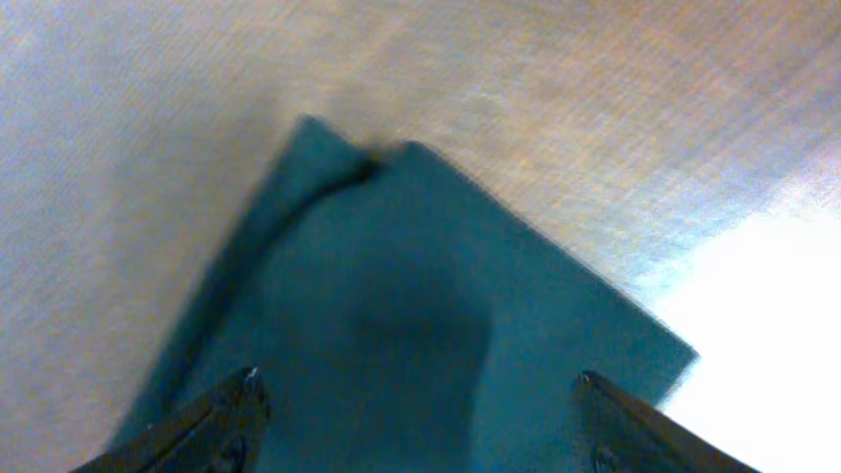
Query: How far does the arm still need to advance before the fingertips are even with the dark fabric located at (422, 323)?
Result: ~0.057 m
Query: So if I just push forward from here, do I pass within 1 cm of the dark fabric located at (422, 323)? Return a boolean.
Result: False
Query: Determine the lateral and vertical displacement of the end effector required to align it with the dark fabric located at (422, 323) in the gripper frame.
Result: 0.002 m to the right / 0.023 m down
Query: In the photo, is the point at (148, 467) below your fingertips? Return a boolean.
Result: True
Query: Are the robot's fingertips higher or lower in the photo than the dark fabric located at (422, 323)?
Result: Lower
